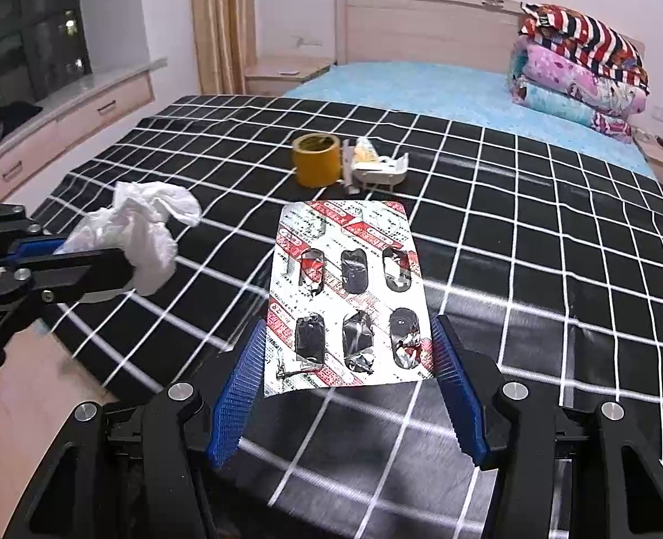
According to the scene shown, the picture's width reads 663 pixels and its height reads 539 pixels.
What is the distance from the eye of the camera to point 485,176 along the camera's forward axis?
1.126 ft

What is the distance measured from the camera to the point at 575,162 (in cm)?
35.7

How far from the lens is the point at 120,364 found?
0.707 feet

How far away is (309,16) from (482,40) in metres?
1.080

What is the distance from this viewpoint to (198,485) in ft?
0.181

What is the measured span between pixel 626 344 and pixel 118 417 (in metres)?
0.306

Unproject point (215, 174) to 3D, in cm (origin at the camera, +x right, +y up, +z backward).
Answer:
(-13.8, 10.9, -37.9)

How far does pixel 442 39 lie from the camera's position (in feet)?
4.990

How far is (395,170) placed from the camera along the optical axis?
0.324m

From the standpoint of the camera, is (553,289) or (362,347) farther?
(553,289)

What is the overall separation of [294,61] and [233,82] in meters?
0.440

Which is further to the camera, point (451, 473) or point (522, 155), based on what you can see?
point (522, 155)

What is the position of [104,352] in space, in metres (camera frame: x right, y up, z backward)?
(-0.177, -0.068, -0.222)

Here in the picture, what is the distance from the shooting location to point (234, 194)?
0.347 metres

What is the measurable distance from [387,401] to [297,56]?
2.326 m

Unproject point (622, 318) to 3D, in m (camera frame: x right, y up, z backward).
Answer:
(0.234, -0.046, -0.205)

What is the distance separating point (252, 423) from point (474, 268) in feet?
0.652

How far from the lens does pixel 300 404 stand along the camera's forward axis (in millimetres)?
197

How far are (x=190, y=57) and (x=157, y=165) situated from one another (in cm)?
161.7

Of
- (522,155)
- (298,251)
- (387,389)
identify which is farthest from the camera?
(522,155)

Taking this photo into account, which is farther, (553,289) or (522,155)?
(522,155)

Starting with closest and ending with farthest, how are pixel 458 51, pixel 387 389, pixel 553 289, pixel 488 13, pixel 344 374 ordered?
pixel 344 374, pixel 387 389, pixel 553 289, pixel 488 13, pixel 458 51

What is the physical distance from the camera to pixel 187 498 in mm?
49
